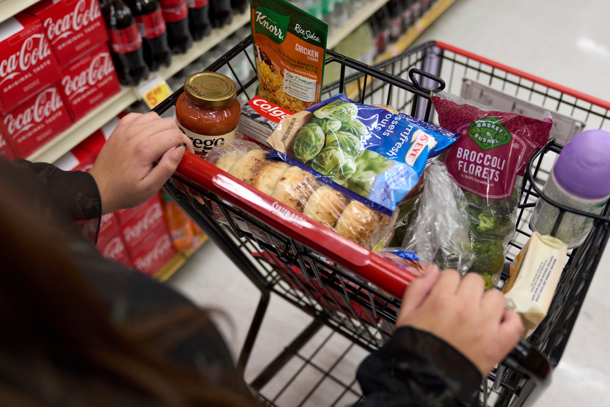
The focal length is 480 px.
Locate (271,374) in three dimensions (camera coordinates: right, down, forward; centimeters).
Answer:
(-10, 53, 146)

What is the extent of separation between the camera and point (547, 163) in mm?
2090

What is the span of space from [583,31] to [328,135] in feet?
8.80

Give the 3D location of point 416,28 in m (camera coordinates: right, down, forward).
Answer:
(0.64, -1.01, 2.73)

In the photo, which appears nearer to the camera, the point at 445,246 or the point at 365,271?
the point at 365,271

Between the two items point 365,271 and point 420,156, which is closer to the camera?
point 365,271

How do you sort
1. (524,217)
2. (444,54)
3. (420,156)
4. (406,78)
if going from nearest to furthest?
1. (420,156)
2. (524,217)
3. (406,78)
4. (444,54)

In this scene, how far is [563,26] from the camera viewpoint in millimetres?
2832

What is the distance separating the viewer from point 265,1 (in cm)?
85

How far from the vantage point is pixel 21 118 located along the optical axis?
1236 millimetres

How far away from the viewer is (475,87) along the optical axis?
3.71 ft

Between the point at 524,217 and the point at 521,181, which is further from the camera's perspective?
the point at 524,217

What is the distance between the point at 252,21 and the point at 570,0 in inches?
115

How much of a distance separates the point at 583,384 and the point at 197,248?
1.47m

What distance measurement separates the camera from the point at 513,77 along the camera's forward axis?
7.48ft

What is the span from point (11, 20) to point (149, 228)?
0.81 metres

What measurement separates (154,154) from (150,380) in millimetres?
436

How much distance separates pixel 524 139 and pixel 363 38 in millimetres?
1766

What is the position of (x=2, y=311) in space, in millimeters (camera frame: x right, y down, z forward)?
(-268, 95, 422)

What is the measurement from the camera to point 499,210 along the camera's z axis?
856 millimetres

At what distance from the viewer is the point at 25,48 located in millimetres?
1133

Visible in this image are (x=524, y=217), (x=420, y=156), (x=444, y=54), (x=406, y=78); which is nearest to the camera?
(x=420, y=156)

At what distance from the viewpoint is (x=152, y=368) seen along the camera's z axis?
17.3 inches
